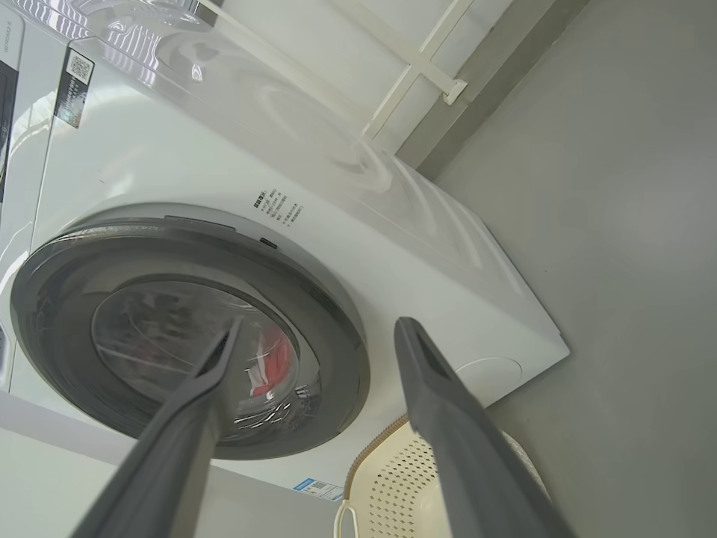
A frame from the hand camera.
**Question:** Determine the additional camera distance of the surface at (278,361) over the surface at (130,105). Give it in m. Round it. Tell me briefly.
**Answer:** Around 0.27m deeper.

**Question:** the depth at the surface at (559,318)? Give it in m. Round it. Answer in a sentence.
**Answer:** It's about 0.64m away.

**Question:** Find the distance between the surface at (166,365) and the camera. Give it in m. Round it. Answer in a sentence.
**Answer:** It's roughly 0.59m from the lens.

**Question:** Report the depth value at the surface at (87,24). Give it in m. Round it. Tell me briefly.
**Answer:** Roughly 0.34m.

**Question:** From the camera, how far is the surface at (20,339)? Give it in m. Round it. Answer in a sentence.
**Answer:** It's about 0.43m away.

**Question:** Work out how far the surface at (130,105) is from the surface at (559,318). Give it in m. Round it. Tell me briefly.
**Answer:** approx 0.67m

